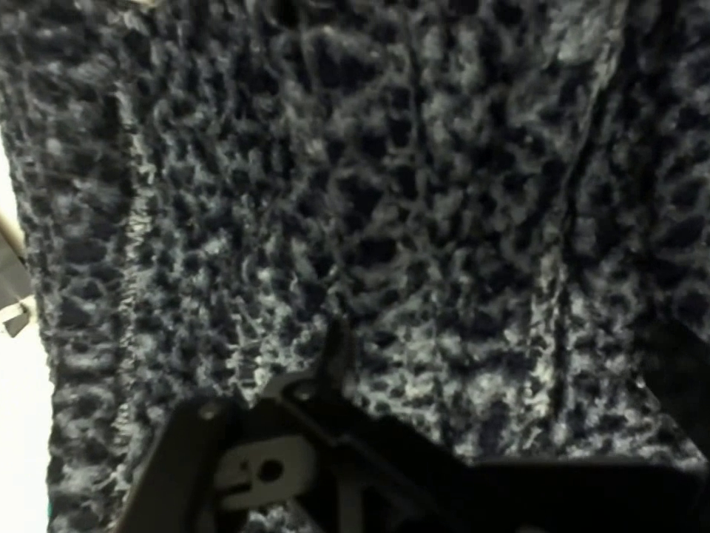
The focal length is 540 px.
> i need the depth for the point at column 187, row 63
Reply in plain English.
It's about 172mm away.
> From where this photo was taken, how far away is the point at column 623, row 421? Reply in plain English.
Depth: 166mm.
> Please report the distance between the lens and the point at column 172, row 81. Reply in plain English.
The point at column 172, row 81 sits about 172mm away.
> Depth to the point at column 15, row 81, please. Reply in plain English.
Roughly 169mm from the viewpoint.
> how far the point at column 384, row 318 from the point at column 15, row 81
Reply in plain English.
Somewhere around 130mm.
